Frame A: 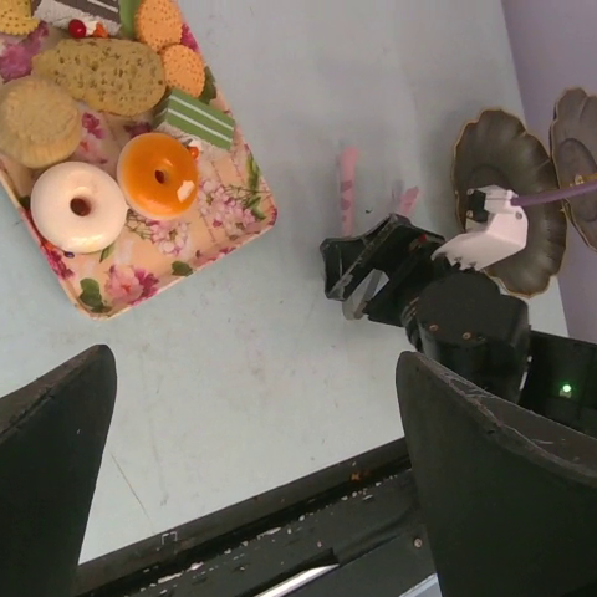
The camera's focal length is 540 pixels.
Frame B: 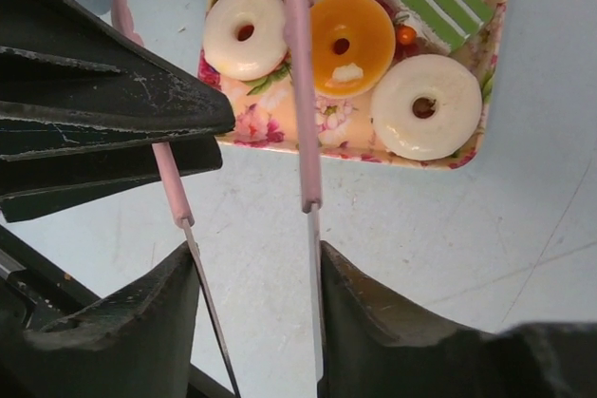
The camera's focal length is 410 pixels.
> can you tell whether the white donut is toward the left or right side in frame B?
right
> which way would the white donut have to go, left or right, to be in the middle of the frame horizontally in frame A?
right
